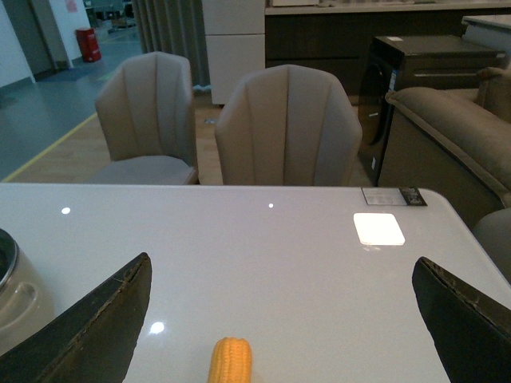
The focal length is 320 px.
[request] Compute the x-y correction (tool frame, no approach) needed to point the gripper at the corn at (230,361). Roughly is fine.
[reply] left 4 cm, then down 27 cm
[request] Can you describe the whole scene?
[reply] A gripper's two dark fingers reach in over a white table that holds a few objects. Padded chairs stand at the far side of the table, with a brown sofa to the right. Behind them are cabinets and an open floor area stretching away to the left.
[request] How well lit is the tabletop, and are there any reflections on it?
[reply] The tabletop is brightly lit, with a few small spots of light reflected on its surface.
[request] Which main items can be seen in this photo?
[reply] A white table with an orange-yellow corn-like object, a white square and a grey rounded object on it, plus padded chairs, a brown sofa, cabinets and two dark gripper fingers.
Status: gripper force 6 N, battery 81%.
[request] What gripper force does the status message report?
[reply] The reported gripper force is 6 N.
